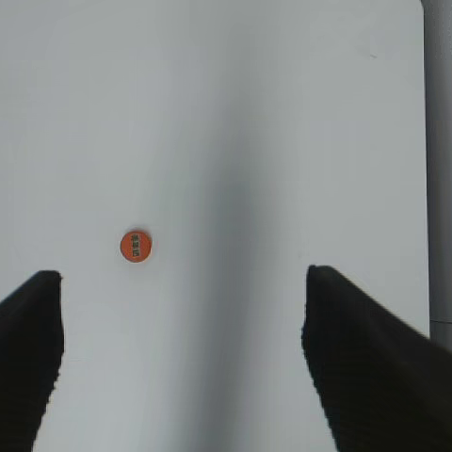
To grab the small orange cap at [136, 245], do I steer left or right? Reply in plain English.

The small orange cap at [136, 245] lies to the gripper's left.

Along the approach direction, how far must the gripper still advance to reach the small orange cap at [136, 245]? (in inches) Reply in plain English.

Counting only the direction the gripper points, the small orange cap at [136, 245] is ahead of the jaw tips by 10.9 in.

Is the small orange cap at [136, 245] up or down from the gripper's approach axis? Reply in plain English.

To aim directly at the small orange cap at [136, 245], the end effector must shift, in its own frame, down.

